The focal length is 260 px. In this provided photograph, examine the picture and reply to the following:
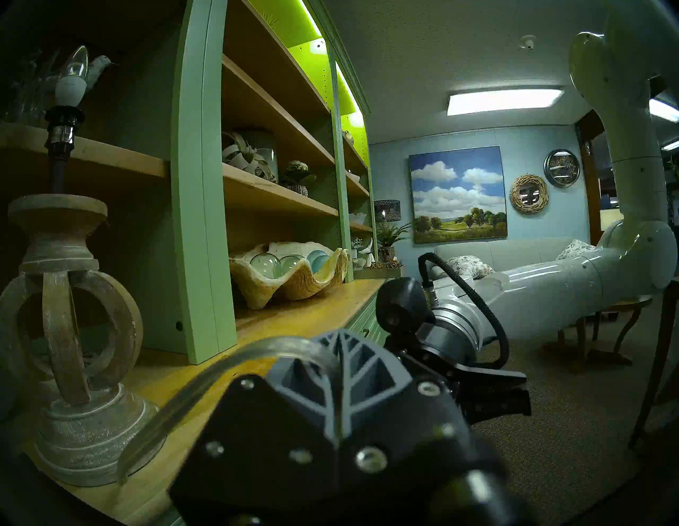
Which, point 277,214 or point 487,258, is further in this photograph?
point 487,258

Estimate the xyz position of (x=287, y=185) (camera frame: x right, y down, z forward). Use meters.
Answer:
(-0.197, -0.292, 0.980)

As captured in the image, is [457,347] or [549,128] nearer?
[457,347]

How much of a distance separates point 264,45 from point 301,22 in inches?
26.74

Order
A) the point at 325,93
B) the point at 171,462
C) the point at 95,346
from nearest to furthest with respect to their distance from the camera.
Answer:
the point at 171,462, the point at 95,346, the point at 325,93

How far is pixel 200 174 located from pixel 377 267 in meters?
1.116

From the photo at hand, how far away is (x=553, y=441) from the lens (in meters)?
0.898

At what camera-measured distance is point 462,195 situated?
3.203 meters

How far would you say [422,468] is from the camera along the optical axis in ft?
0.162

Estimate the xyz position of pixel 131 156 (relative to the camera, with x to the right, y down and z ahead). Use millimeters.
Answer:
(-284, -144, 307)

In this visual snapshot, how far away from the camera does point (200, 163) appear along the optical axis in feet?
1.329

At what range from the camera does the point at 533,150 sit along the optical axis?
9.590 feet

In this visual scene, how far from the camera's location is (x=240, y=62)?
2.525ft

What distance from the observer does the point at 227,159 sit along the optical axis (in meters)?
0.595

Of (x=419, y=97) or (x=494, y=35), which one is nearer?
(x=494, y=35)

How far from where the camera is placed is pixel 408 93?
7.834ft

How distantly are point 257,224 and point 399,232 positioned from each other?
2.200 m

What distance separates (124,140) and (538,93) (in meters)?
3.246

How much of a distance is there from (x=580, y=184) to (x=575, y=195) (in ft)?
0.522

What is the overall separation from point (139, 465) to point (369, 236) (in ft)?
6.335

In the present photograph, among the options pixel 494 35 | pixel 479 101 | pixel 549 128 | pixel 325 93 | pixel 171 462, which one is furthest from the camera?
pixel 549 128

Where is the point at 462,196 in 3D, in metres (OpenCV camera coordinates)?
(1.593, -0.835, 3.204)

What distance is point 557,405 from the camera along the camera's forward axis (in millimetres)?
1140
